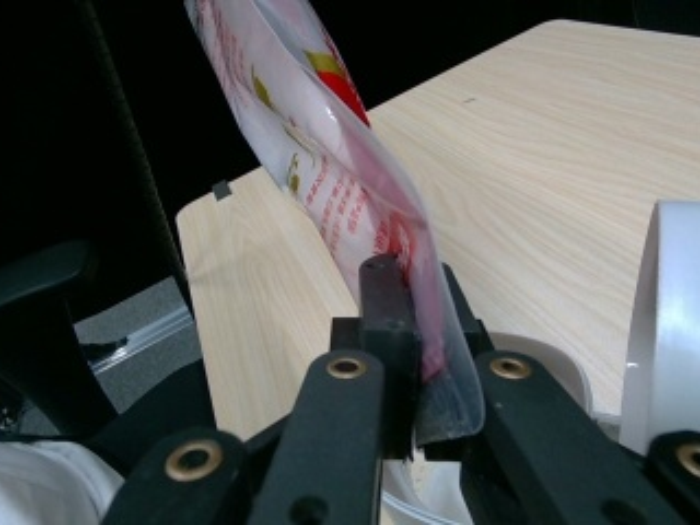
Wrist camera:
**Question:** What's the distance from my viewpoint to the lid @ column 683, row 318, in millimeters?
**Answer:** ~80 mm

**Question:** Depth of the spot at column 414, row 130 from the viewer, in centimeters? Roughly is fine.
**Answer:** ~56 cm

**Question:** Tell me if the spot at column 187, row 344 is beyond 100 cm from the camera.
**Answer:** yep

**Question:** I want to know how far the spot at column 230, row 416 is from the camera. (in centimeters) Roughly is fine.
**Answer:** ~33 cm

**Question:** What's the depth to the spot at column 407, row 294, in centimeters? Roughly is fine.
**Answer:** ~9 cm

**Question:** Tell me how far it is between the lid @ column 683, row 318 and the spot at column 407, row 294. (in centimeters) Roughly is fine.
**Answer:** ~5 cm

